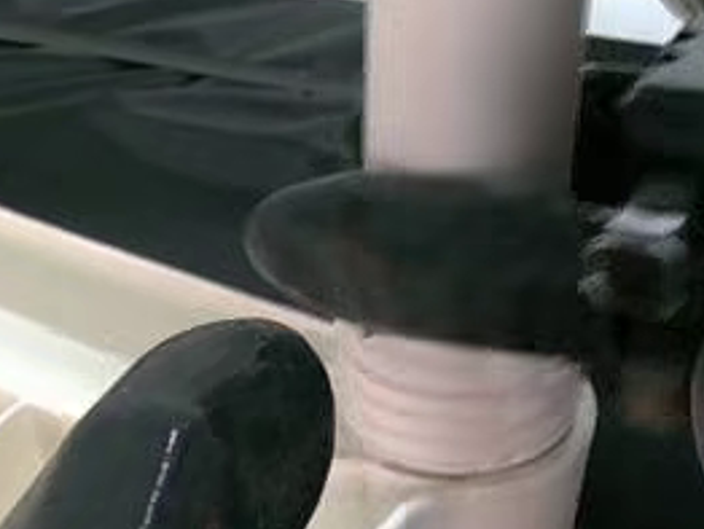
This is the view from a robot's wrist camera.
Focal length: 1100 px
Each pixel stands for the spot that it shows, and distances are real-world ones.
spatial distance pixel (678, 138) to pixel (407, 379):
6.3 centimetres
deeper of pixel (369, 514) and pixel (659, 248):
pixel (369, 514)
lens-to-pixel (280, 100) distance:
40.1 centimetres
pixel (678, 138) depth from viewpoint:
14.5 centimetres
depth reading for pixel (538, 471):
19.8 centimetres
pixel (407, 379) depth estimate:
18.4 centimetres
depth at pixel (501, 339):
16.2 centimetres
